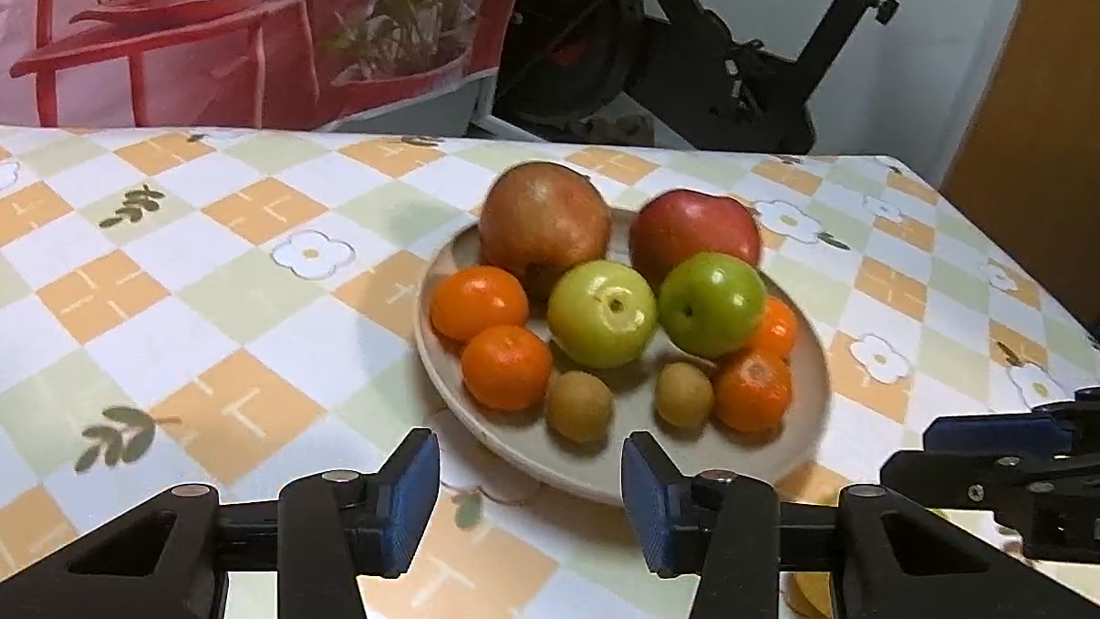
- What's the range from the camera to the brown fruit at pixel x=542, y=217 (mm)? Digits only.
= 307
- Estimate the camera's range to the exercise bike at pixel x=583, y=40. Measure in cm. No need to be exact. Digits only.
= 133
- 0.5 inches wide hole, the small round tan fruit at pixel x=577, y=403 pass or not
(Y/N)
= N.
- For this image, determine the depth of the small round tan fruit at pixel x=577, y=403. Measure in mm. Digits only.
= 262
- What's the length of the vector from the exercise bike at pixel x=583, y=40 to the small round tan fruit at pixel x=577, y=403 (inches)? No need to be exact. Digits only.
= 47
